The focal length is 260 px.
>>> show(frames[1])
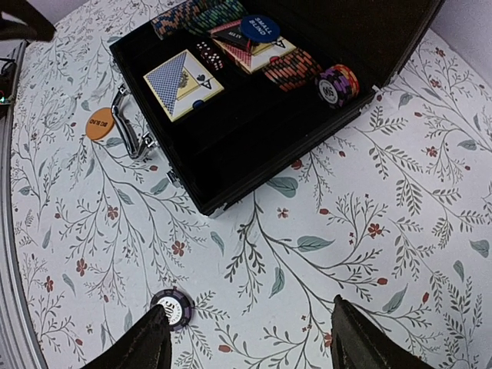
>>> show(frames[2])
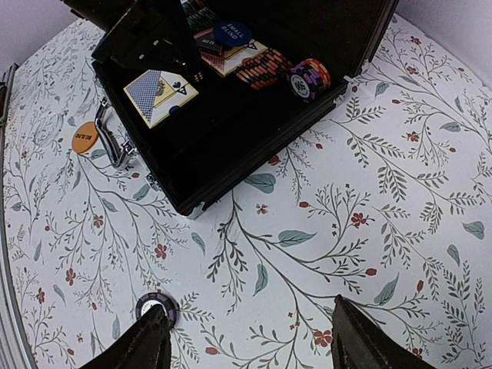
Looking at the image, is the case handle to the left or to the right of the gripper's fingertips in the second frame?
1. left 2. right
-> 1
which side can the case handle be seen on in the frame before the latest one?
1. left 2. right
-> 1
